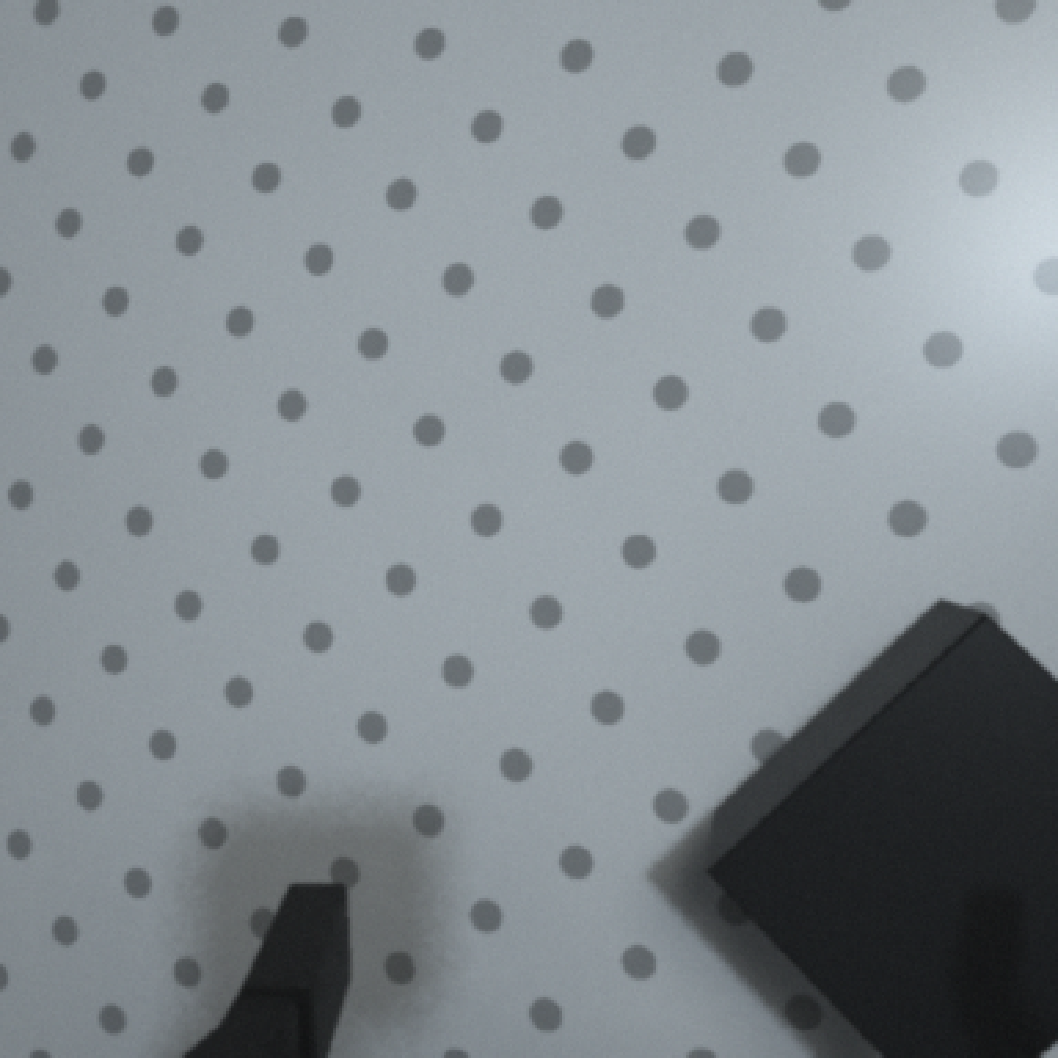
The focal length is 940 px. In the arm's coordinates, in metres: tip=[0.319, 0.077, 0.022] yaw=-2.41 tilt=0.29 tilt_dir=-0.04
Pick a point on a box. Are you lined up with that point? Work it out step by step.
Box: pixel (965, 849)
Spot straight below the gripper: (762, 752)
Offset right in the image ≈ 0.035 m
Offset up in the image ≈ -0.006 m
Image right, in the arm's axes = (cos(yaw), sin(yaw)) = (cos(-2.41), sin(-2.41)) = (-0.744, -0.668)
Image up, in the arm's axes = (-sin(yaw), cos(yaw)) = (0.668, -0.744)
Move = offset right · image right + offset up · image up = 0.035 · (-0.744, -0.668) + (-0.006) · (0.668, -0.744) = (-0.030, -0.019) m
New position = tip + move = (0.319, 0.077) + (-0.030, -0.019) = (0.289, 0.058) m
Length of the move = √((-0.030)² + (-0.019)²) = 0.036 m
Lined up (within 0.02 m)? 0.036 ≥ 0.02, so no
